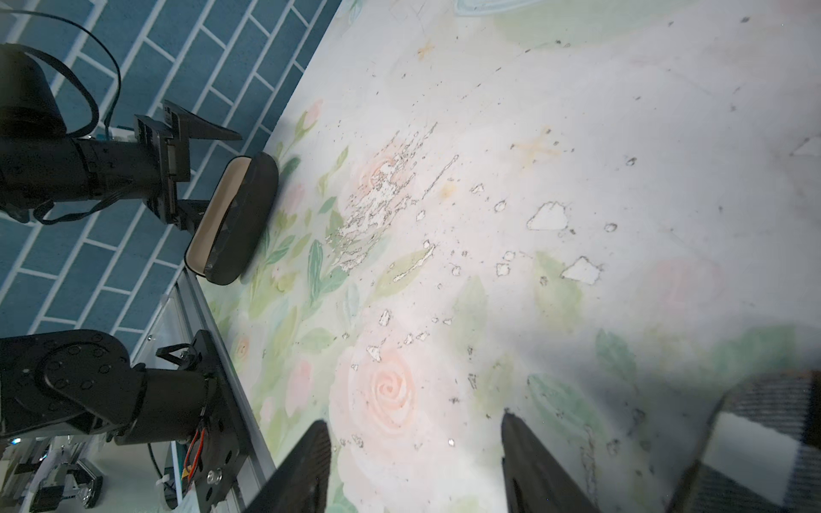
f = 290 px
Is the plaid case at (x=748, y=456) sitting left or right of the fingertips?

Right, that's it.

I want to know how far the plaid case is from the camera.

Roughly 10.0 cm from the viewpoint.

